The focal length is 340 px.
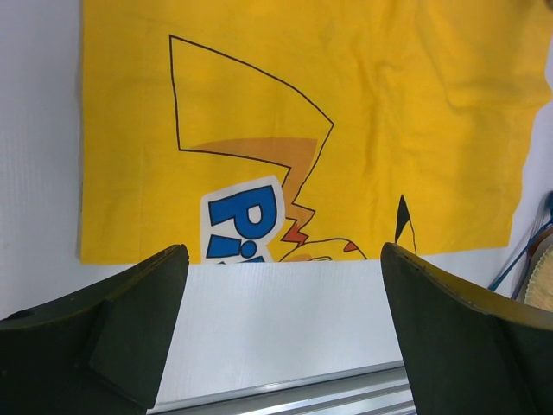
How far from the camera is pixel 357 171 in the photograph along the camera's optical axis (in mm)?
360

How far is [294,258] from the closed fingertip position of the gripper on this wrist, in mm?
207

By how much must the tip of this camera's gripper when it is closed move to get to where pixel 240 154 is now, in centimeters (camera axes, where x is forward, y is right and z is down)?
(15.7, -3.7, -6.8)

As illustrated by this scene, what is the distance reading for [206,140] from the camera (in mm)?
291

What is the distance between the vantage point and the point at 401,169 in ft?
1.262

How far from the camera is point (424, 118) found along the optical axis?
0.380m

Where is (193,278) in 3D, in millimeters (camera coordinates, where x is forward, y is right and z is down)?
(315, -81, 66)

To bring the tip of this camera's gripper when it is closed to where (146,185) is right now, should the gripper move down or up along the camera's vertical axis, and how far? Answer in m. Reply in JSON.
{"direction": "up", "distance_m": 0.038}

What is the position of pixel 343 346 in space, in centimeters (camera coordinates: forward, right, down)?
(41.0, 7.6, 16.8)

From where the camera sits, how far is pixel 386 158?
37.2 cm

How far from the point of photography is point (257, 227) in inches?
13.02

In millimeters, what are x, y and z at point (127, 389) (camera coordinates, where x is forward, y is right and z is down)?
(93, -43, 51)

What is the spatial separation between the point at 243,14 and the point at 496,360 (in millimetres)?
299

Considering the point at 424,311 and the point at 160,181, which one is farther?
the point at 160,181

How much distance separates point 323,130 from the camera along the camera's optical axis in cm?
33.3

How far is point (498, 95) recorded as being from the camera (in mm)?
423

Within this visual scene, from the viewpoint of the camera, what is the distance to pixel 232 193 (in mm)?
311

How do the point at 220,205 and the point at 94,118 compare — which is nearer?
the point at 94,118

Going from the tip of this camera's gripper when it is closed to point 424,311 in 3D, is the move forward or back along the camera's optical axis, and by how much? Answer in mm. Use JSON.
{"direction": "back", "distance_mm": 46}

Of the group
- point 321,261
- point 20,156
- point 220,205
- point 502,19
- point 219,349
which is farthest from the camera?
point 502,19

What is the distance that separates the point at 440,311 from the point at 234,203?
0.240m

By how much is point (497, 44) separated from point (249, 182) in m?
0.353

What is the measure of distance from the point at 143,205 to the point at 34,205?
0.076 metres

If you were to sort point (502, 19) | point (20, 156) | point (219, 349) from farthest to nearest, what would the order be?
point (502, 19) > point (219, 349) > point (20, 156)

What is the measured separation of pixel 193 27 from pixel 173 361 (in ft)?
0.988

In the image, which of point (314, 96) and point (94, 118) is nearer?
point (94, 118)

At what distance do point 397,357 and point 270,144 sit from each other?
341mm
